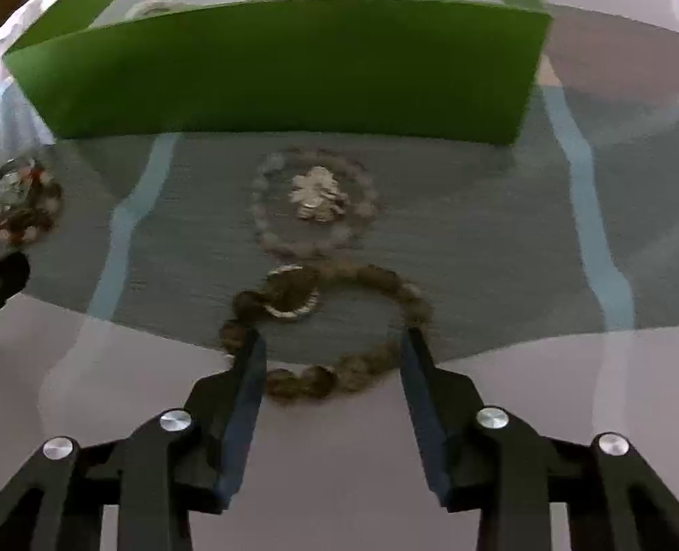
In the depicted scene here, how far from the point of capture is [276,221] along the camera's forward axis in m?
0.17

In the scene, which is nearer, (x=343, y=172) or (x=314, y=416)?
(x=314, y=416)

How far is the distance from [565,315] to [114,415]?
0.578 ft

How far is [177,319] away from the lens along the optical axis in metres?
0.15

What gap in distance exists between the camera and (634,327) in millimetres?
136

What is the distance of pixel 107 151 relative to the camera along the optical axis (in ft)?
0.66

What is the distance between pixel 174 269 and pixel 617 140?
0.23 meters

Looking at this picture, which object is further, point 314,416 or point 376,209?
point 376,209

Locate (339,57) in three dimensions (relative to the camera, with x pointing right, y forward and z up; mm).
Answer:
(0, 149, 86)

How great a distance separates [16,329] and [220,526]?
5.28 inches

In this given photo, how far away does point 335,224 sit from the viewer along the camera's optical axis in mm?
167

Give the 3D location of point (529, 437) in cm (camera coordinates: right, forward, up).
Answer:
(3.7, 7.1, -3.2)

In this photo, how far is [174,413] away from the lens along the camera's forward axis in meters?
0.08

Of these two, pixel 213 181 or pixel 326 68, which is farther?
pixel 213 181

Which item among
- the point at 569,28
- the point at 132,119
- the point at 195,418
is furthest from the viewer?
the point at 569,28

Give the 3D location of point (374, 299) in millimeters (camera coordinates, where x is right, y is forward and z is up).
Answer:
(13, 153, -9)

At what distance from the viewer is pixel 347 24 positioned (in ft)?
0.44

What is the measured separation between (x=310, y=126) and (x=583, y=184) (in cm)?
13.3

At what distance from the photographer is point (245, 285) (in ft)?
0.52

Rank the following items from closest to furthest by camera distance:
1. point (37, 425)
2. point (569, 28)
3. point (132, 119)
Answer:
point (37, 425), point (132, 119), point (569, 28)

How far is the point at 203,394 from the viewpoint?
93mm

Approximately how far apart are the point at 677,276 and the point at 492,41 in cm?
13.2

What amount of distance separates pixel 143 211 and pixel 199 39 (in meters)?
0.08
